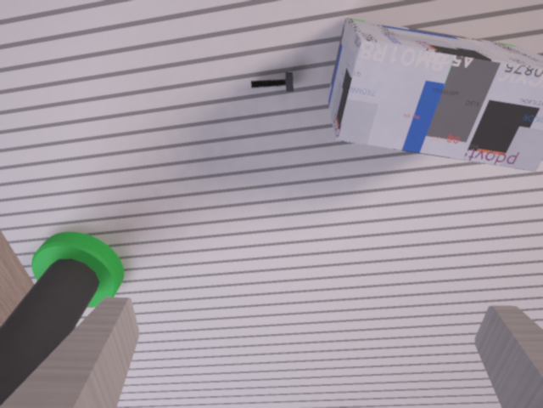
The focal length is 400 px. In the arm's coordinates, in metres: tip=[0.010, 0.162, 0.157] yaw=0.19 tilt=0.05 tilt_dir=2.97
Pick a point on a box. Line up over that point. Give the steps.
Box: at (438, 95)
Spot straight below the gripper: (303, 87)
Error right in the image ≈ 0.074 m
Error up in the image ≈ 0.023 m, after correcting for the viewing angle (in raw pixels, the point is below the landing spot)
Image right, in the arm's axes = (cos(yaw), sin(yaw)) = (cos(0.19), sin(0.19)) = (0.982, 0.189)
Image up, in the arm's axes = (-sin(yaw), cos(yaw)) = (-0.189, 0.982)
Move = error right × image right + error up × image up = 0.074 × (0.982, 0.189) + 0.023 × (-0.189, 0.982) = (0.068, 0.037) m
New position = tip + move = (0.010, 0.162) + (0.068, 0.037) = (0.078, 0.199) m
Distance to move = √(0.068² + 0.037²) = 0.077 m
Lined up to begin with (within 0.02 m)? 0.077 ≥ 0.02, so no
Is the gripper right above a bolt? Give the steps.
Bolt: at (276, 82)
Spot straight below the gripper: (303, 87)
Error right in the image ≈ -0.021 m
Error up in the image ≈ 0.006 m
Image right, in the arm's axes = (cos(yaw), sin(yaw)) = (cos(0.19), sin(0.19)) = (0.982, 0.189)
Image up, in the arm's axes = (-sin(yaw), cos(yaw)) = (-0.189, 0.982)
Move = error right × image right + error up × image up = -0.021 × (0.982, 0.189) + 0.006 × (-0.189, 0.982) = (-0.022, 0.002) m
New position = tip + move = (0.010, 0.162) + (-0.022, 0.002) = (-0.012, 0.164) m
Distance to move = √((-0.022)² + 0.002²) = 0.022 m
Lined up (within 0.02 m)? 0.022 ≥ 0.02, so no
